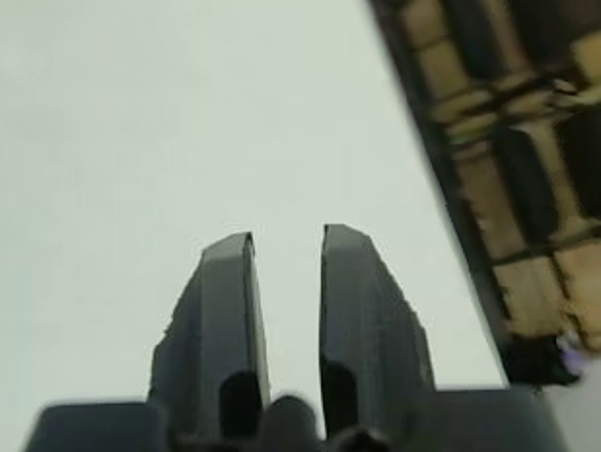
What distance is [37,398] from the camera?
0.688 feet

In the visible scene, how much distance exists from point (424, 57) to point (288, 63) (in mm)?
2157

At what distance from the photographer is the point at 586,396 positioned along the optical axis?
2.417 m

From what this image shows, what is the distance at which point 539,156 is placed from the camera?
2377 mm

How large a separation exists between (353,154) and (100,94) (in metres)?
0.227

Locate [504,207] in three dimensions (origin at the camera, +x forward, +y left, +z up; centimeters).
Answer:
(234.9, -82.8, 7.3)

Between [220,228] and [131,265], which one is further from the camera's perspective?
[220,228]

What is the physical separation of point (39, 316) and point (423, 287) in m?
0.333

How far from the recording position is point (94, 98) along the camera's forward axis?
0.919 ft

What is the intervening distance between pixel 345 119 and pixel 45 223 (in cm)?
28.5

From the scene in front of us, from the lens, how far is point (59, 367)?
220mm

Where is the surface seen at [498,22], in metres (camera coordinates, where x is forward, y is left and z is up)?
(2.443, -0.818, 0.834)

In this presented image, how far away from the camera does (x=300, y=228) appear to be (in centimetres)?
37.5

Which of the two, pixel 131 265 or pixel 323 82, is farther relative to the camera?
pixel 323 82

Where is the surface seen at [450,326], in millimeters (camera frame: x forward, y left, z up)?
(502, -132, -88)

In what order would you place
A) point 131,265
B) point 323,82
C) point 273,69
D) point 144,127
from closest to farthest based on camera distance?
point 131,265
point 144,127
point 273,69
point 323,82

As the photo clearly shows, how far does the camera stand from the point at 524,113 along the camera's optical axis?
93.13 inches

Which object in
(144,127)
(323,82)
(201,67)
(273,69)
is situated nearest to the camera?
(144,127)

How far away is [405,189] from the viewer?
51.9 centimetres

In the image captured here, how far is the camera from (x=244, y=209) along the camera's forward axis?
0.338 metres

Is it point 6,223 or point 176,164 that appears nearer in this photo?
point 6,223

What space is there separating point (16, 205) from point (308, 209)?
19.8 cm

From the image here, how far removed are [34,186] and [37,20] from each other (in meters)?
0.084
